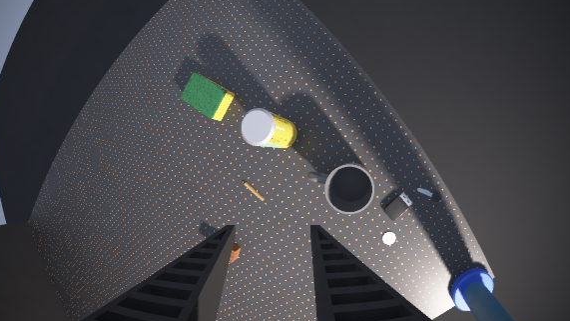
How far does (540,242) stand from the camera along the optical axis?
80.4cm

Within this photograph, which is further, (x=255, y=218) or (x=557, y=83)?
(x=557, y=83)

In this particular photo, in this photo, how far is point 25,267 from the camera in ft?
2.439

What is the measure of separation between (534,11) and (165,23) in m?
1.634

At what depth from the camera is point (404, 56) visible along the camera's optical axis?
0.991m

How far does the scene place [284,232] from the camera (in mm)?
496

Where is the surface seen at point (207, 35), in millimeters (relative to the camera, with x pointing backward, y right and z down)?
(-538, -177, -280)

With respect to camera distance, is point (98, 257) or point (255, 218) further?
point (98, 257)

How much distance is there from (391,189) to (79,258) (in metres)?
1.017

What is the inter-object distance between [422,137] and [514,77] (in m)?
0.565

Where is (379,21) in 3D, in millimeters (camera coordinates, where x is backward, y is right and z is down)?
(-1014, 415, -614)

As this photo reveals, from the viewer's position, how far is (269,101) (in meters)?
0.499

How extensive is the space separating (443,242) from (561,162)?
3.558 ft

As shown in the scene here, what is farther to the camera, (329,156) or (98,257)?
(98,257)

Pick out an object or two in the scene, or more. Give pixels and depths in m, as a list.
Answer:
- coin (388, 238): 0.439 m
- key (432, 195): 0.416 m
- sponge (207, 96): 0.493 m
- plug (397, 206): 0.427 m
- mug (346, 187): 0.458 m
- can (267, 129): 0.359 m

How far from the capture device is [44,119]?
1.817 meters

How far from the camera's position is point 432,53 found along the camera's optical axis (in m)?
0.955

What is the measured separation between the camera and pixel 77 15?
1684 mm
